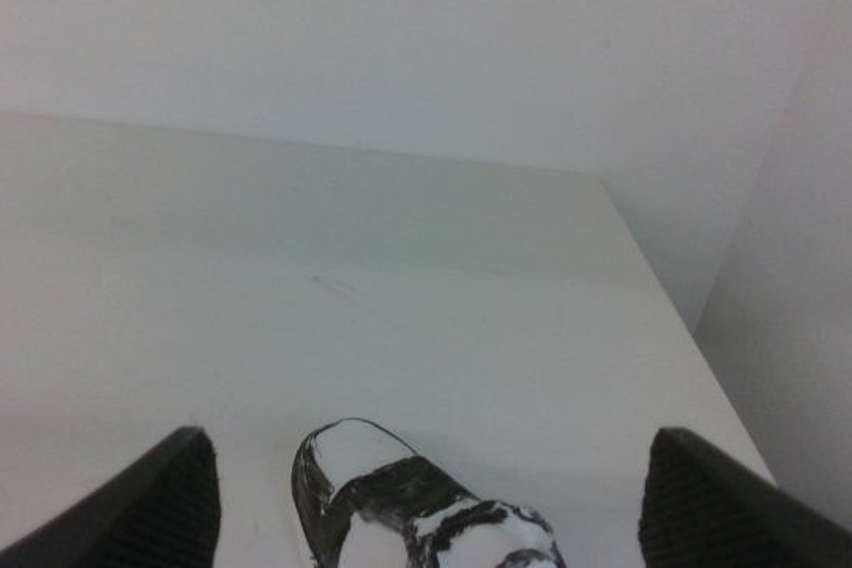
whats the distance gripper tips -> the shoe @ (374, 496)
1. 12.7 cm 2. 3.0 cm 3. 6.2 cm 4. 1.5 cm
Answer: 1
